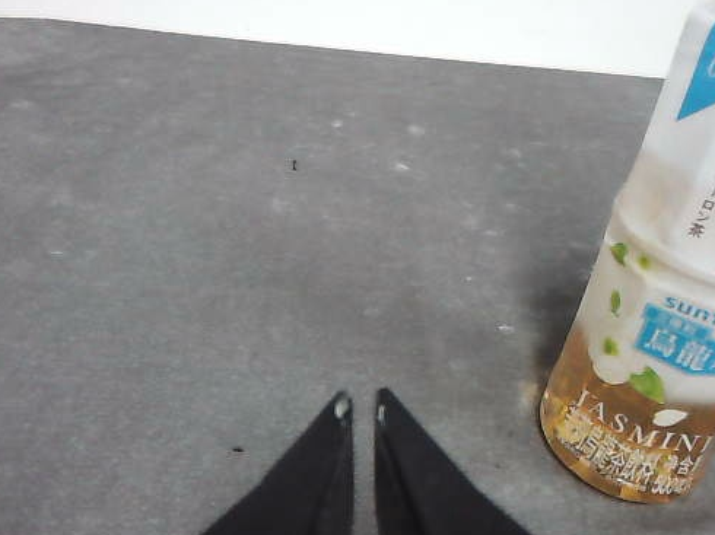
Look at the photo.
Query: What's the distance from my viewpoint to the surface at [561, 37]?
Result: Approx. 70 centimeters.
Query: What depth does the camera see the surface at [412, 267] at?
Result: Approx. 37 centimeters.
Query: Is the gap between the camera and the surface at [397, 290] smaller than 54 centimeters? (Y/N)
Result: Y.
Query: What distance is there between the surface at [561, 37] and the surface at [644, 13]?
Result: Approx. 9 centimeters.
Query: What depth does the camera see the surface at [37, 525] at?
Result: Approx. 23 centimeters.
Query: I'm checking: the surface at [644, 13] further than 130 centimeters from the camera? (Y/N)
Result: N.
